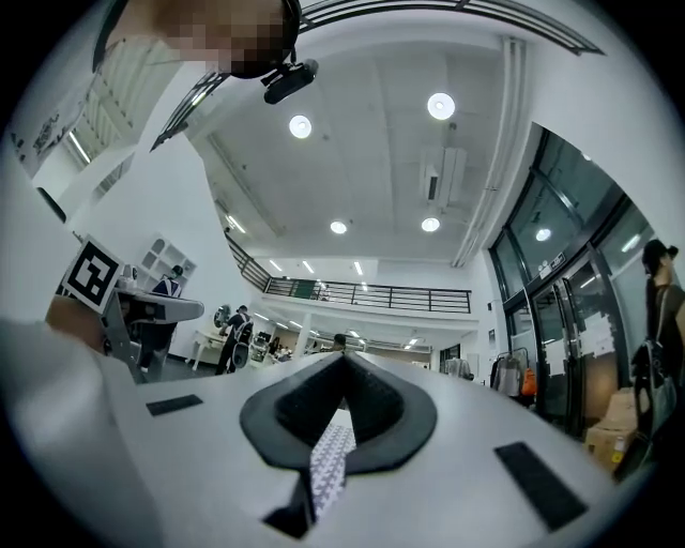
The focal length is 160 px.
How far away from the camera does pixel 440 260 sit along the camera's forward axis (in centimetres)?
559.1

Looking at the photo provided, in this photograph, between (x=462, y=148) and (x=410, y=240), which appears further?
(x=410, y=240)

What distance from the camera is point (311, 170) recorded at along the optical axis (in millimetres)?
4355

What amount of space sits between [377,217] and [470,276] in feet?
12.633

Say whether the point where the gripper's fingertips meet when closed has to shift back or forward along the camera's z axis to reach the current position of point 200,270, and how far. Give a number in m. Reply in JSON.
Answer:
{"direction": "forward", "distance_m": 2.800}

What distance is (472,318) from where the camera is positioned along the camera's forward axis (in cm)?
406.8

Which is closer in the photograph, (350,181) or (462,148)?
(462,148)

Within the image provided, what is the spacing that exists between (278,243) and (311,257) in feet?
6.108

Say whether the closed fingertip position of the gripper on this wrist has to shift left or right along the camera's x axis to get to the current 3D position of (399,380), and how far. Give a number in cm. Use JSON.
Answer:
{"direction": "right", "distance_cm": 3.4}

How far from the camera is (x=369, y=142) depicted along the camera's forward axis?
134.19 inches

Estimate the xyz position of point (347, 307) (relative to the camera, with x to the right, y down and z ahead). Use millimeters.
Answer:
(84, 1228, 5399)

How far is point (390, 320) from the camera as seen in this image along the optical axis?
4856 mm

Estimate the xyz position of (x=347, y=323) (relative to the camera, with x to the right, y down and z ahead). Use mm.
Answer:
(89, 1879, 5649)

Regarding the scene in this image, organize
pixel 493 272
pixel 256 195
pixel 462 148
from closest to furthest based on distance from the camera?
pixel 462 148 → pixel 493 272 → pixel 256 195

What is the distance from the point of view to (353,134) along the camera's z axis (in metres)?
3.306

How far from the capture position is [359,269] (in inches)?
260.16

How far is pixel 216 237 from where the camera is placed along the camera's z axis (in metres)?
3.269

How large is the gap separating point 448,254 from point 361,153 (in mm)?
4601

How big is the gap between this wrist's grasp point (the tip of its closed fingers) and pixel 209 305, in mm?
4567

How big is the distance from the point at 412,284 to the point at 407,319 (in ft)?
4.438

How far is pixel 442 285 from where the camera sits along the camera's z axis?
5122 millimetres

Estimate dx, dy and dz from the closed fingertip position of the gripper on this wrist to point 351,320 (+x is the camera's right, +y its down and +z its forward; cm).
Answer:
(23.5, 160.8, 522.9)

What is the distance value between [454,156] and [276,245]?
7189 mm

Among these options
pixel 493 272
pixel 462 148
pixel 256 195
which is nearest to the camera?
pixel 462 148

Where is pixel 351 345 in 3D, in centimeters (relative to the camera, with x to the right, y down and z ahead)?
(27.3, 298.7, 621.4)

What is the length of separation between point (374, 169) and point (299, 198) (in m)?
2.708
